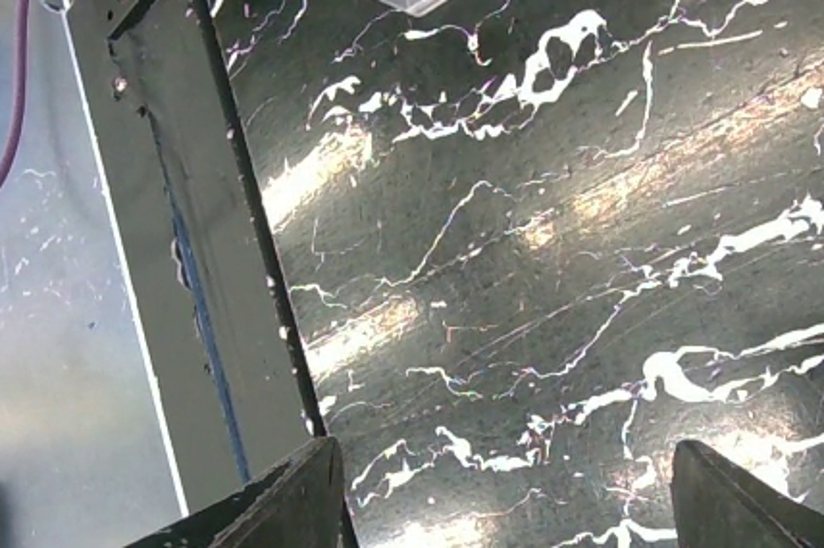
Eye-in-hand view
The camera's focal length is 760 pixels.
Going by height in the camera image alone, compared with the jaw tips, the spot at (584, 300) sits higher.
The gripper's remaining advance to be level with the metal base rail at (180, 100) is 30.3 centimetres.
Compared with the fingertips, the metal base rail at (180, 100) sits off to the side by 18.5 centimetres to the left.
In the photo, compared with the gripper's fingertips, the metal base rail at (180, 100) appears higher.
